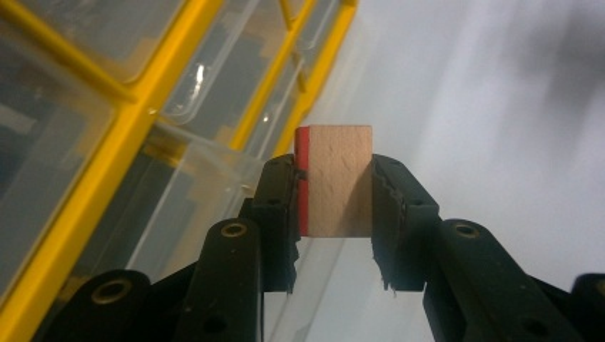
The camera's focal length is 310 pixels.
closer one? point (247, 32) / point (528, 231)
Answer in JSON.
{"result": "point (247, 32)"}
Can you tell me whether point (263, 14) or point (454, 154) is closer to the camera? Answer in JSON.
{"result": "point (263, 14)"}
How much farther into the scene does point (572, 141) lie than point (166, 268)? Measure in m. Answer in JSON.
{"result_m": 0.152}
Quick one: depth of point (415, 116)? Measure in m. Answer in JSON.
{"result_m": 0.337}
